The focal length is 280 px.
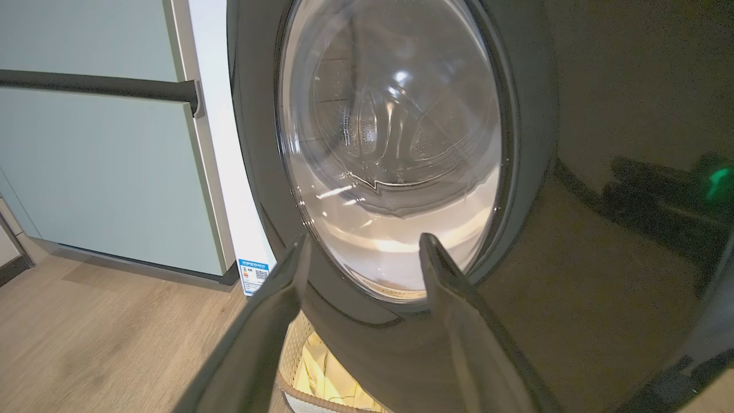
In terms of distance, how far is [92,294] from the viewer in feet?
2.19

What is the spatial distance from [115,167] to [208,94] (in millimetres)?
267

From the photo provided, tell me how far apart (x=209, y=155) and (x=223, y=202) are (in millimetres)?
94

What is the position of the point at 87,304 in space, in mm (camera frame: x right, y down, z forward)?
(-664, 248, 639)

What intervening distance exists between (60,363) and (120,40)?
63.3 centimetres

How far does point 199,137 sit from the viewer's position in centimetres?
45.9

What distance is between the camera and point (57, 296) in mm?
648

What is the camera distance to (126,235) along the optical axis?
23.71 inches

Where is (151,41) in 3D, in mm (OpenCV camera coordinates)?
(-301, -226, 380)

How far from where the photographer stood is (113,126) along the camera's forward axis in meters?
0.46

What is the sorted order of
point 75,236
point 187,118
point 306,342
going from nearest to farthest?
point 187,118, point 306,342, point 75,236

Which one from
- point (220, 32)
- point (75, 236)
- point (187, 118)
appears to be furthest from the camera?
point (75, 236)

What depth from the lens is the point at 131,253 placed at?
63.4 centimetres

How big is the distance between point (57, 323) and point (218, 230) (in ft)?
1.51

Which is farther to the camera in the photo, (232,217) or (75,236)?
(75,236)

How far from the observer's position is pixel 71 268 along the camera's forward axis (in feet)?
2.40

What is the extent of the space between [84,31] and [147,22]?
4.59 inches

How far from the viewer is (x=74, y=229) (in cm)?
61.9

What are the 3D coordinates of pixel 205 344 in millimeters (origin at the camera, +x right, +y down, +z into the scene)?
(-340, 306, 589)

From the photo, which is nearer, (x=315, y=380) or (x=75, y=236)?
(x=315, y=380)

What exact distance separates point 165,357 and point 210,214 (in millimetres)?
313

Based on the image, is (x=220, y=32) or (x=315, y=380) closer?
(x=220, y=32)

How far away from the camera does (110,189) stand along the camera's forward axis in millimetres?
536
